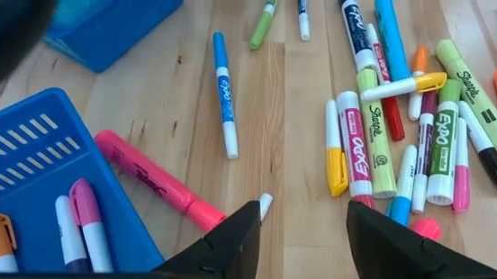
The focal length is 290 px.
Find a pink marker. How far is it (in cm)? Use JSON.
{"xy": [118, 151], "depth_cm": 21.9}
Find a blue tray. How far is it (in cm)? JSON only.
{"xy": [44, 151], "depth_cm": 21.3}
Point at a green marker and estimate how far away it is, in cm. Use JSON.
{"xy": [474, 95], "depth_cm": 25.4}
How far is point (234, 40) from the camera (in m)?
0.293
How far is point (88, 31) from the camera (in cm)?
23.4
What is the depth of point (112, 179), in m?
0.167
